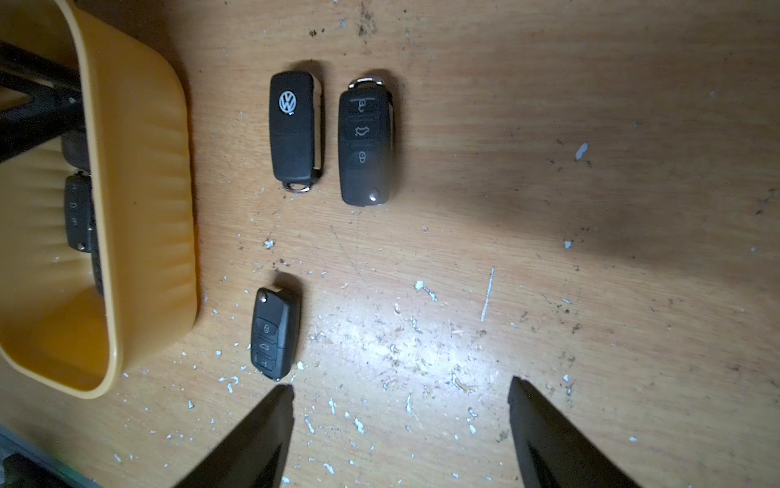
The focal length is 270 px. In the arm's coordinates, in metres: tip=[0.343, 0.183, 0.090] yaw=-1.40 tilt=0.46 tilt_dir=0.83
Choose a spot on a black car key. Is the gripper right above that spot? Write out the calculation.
Black car key: at (367, 100)
Going straight down, the gripper lands at: (433, 313)
Error right in the picture ≈ -0.037 m
Error up in the picture ≈ 0.117 m
Picture right, in the arm's axes = (cos(yaw), sin(yaw)) = (cos(-1.40), sin(-1.40)) = (0.170, -0.985)
Picture up, in the arm's axes = (-sin(yaw), cos(yaw)) = (0.985, 0.170)
Move = error right × picture right + error up × picture up = -0.037 × (0.170, -0.985) + 0.117 × (0.985, 0.170) = (0.109, 0.056) m
Goal = tip + move = (0.343, 0.183) + (0.109, 0.056) = (0.452, 0.239) m
Length of the move = √(0.109² + 0.056²) = 0.123 m
Lined up (within 0.02 m)? 0.123 ≥ 0.02, so no
